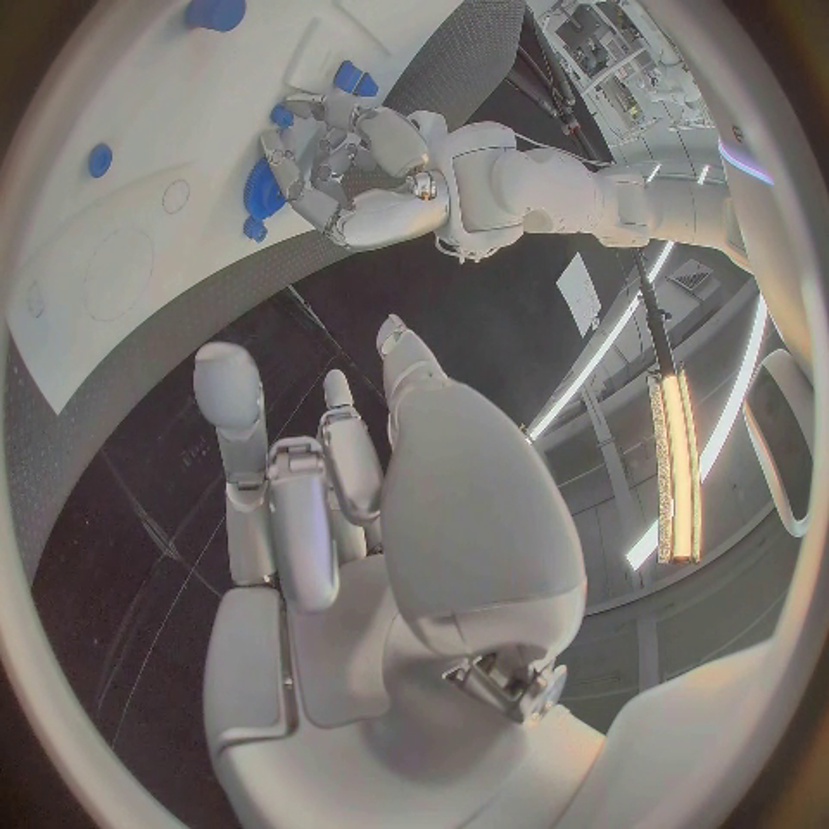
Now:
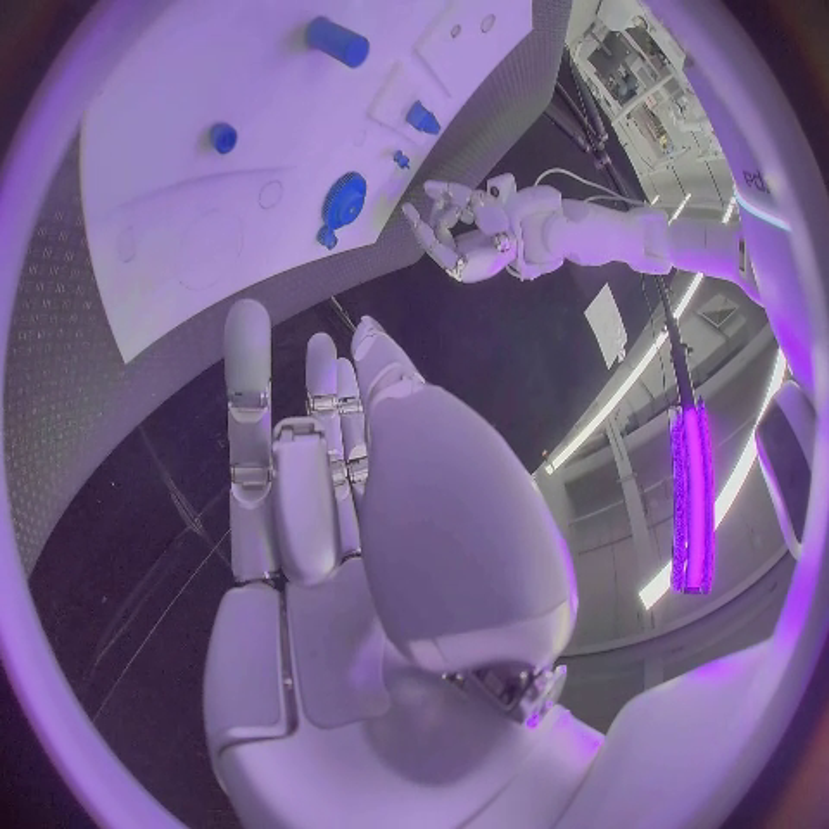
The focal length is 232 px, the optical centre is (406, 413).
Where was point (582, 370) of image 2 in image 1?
[556, 340]
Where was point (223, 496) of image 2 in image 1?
[195, 515]
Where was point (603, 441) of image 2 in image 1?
[580, 407]
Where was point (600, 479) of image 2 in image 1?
[579, 444]
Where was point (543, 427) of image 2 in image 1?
[518, 401]
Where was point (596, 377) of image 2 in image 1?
[571, 346]
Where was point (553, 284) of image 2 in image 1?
[522, 257]
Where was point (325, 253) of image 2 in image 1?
[256, 246]
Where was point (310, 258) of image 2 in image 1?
[239, 255]
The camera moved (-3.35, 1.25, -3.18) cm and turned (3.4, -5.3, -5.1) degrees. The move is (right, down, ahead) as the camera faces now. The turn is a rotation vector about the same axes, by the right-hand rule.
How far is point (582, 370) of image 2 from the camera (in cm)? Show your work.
Same point in image 1: (556, 340)
Lens distortion: too large to triangulate
Depth: about 94.6 cm
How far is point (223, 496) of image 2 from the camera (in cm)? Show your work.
Same point in image 1: (195, 515)
Lens distortion: too large to triangulate
Depth: about 54.1 cm
